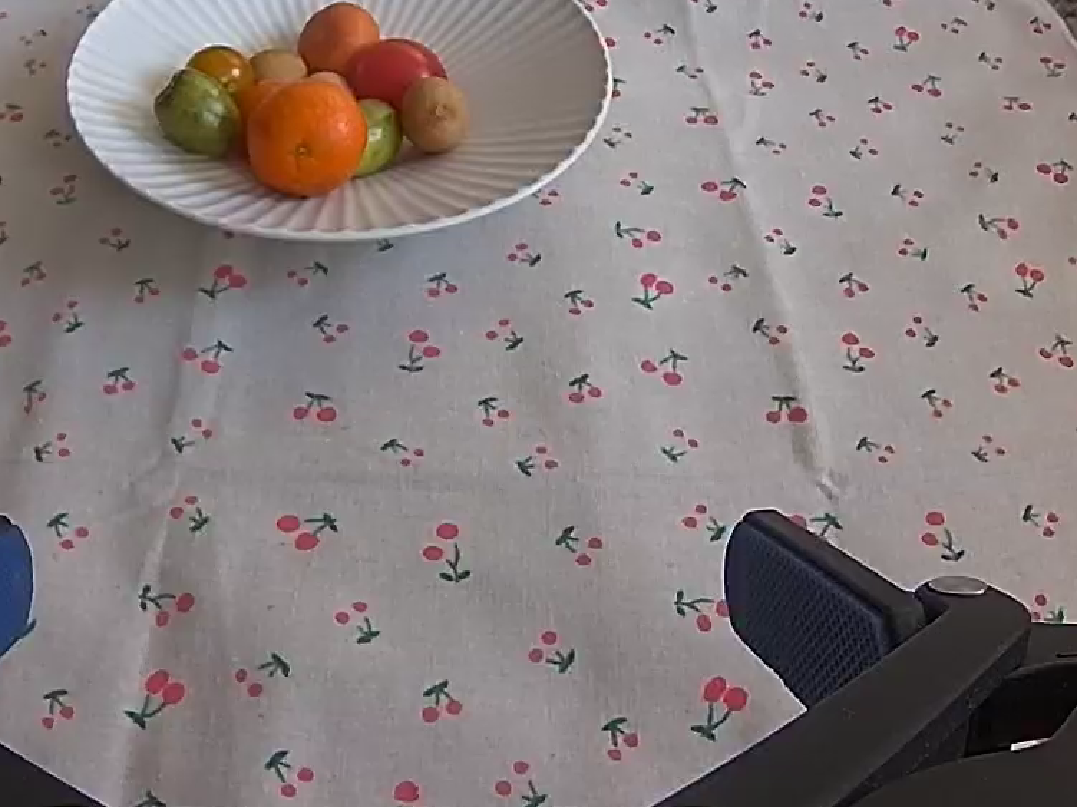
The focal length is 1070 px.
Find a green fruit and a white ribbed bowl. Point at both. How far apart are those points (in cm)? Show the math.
Green fruit: at (195, 113), depth: about 39.0 cm
White ribbed bowl: at (121, 78), depth: about 42.1 cm
Gap in the image plane: about 4.2 cm
Depth gap = 42.1 - 39.0 = 3.1 cm
Straight-line distance = sqrt(gap in the image plane^2 + depth gap^2) = sqrt(4.2^2 + 3.1^2) = 5.2 cm
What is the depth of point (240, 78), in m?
0.417
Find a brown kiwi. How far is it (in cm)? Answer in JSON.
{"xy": [435, 112], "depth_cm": 40.0}
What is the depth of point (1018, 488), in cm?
30.5
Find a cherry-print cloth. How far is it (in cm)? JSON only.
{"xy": [522, 393], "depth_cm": 34.7}
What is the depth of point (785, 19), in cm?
49.0
